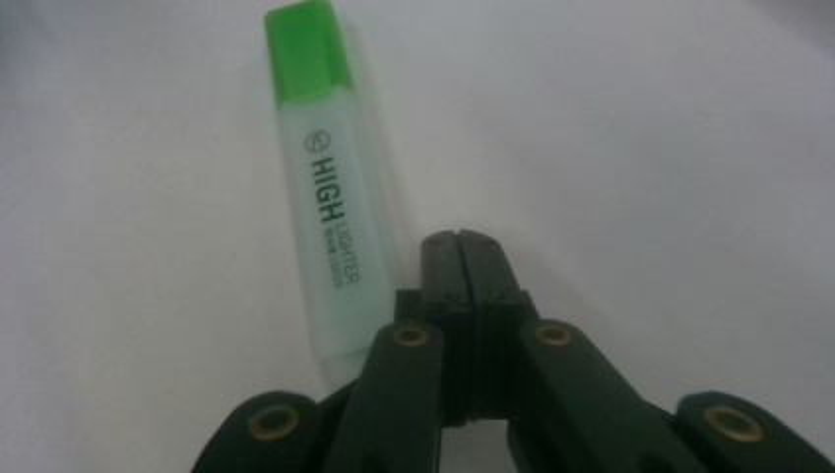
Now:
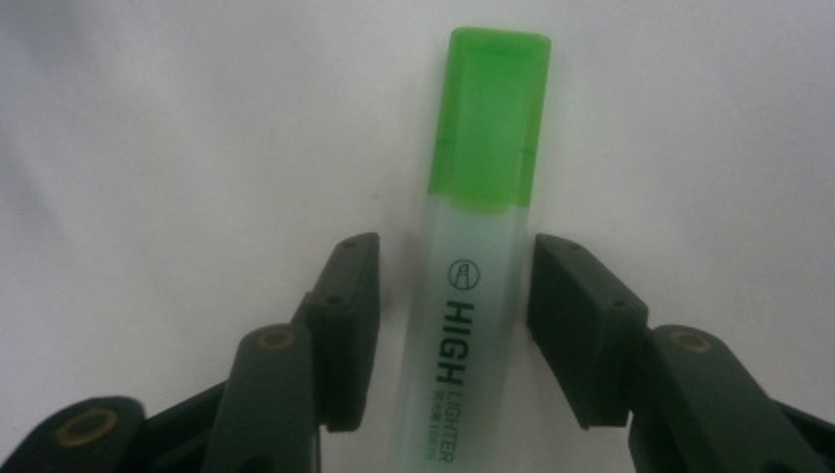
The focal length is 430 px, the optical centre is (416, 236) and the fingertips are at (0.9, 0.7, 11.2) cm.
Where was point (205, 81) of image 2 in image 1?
[98, 78]
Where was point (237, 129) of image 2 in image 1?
[117, 106]
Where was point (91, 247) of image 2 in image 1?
out of view
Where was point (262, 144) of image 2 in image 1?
[136, 114]
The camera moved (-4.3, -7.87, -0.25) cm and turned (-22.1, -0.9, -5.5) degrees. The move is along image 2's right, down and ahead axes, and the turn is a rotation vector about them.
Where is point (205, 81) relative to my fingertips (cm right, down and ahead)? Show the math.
In image 1: (98, 78)
Lens distortion: small
Corrected for the turn = (98, 78) rotated by (22.1, 0.9, 5.5) degrees = (50, -193)
Disparity in y = -193 − 81 = -274 px
Pixels from centre = -193 − 236 = -429 px
Depth = (focal length × move down − pixels from centre × move ahead) / disparity = (430 × (-7.87) − (-429) × (-0.25)) / (-274) = (-3384.1 − 107.25) / (-274) = -3491.35 / (-274) = 12.7 cm
Right of the camera = (x − centre x) × depth / focal length = (205 − 416) × 12.7 / 430 = -6.2 cm
Down from the camera = (y − centre y) × depth / focal length = (81 − 236) × 12.7 / 430 = -4.6 cm
Offset = (right, down, depth) − fingertips = (-6.2, -4.6, 12.7) − (0.9, 0.7, 11.2) = (-7.1, -5.3, 1.5) cm
Between the fingers? no
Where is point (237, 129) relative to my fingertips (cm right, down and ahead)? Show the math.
In image 1: (117, 106)
Lens distortion: small
Corrected for the turn = (117, 106) rotated by (22.1, 0.9, 5.5) degrees = (81, -146)
Disparity in y = -146 − 129 = -275 px
Pixels from centre = -146 − 236 = -382 px
Depth = (focal length × move down − pixels from centre × move ahead) / disparity = (430 × (-7.87) − (-382) × (-0.25)) / (-275) = (-3384.1 − 95.5) / (-275) = -3479.6 / (-275) = 12.7 cm
Right of the camera = (x − centre x) × depth / focal length = (237 − 416) × 12.7 / 430 = -5.3 cm
Down from the camera = (y − centre y) × depth / focal length = (129 − 236) × 12.7 / 430 = -3.2 cm
Offset = (right, down, depth) − fingertips = (-5.3, -3.2, 12.7) − (0.9, 0.7, 11.2) = (-6.2, -3.9, 1.5) cm
Between the fingers? no
